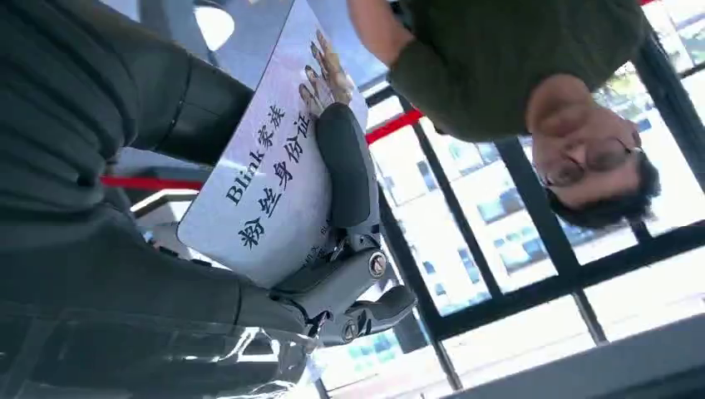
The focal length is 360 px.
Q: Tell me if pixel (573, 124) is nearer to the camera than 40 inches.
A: Yes.
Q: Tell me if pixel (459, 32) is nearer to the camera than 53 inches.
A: Yes.
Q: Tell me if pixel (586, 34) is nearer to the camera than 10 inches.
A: No.
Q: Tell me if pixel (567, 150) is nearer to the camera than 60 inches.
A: Yes.
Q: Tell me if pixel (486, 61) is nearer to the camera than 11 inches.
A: No.
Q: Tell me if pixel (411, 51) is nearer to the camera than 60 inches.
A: Yes.
